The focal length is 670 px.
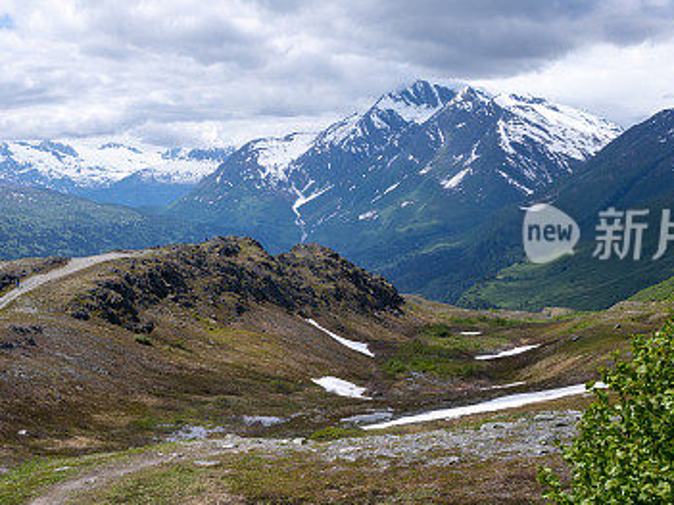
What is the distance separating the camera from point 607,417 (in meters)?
17.3

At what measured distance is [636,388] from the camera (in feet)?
53.3

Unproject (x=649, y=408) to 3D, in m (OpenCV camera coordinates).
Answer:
(6.14, 3.23, 15.98)

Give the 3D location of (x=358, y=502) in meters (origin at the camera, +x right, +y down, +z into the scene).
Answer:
(0.73, 16.31, 45.67)

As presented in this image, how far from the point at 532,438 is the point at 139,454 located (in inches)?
1363

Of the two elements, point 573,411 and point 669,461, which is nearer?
point 669,461

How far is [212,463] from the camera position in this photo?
56.6 metres

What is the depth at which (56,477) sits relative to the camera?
53628mm

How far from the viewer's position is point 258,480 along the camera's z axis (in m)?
50.0

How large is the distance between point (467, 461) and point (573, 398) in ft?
99.3

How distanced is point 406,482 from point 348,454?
1210 centimetres

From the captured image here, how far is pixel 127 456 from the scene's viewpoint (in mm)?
62564

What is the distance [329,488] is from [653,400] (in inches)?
1436

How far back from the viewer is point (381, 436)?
72.0m

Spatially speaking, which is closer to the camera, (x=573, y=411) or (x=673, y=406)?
(x=673, y=406)

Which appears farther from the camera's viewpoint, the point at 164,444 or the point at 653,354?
the point at 164,444

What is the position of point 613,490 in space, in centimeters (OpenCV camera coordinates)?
(503, 462, 1478)

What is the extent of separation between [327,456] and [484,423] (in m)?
17.7

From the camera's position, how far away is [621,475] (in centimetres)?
1458

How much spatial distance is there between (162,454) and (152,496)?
1844cm

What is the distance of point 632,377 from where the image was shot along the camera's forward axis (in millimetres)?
16643
